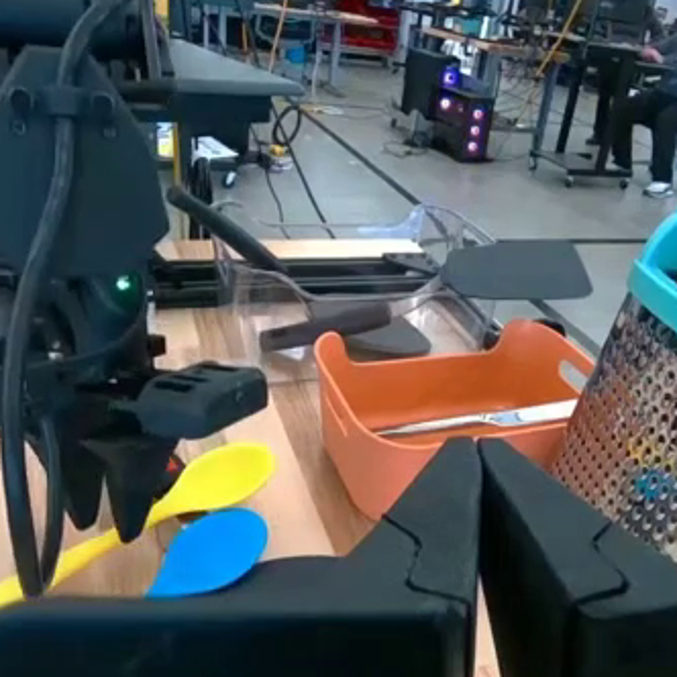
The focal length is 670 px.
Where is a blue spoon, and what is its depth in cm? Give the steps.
Pixel: (217, 549)
Opposite edges: (154, 582), (265, 526)
Apparent span = sqrt((265 - 154)^2 + (582 - 526)^2) = 124 px
Physical span: about 6.5 cm
Distance from the camera = focal length * physical span / apparent span = 670 * 6.5 / 124 = 35.1 cm
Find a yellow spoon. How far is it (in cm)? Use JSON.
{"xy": [225, 474], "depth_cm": 40.1}
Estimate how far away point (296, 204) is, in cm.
341.9
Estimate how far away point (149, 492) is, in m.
0.326
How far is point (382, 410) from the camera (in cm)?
52.2
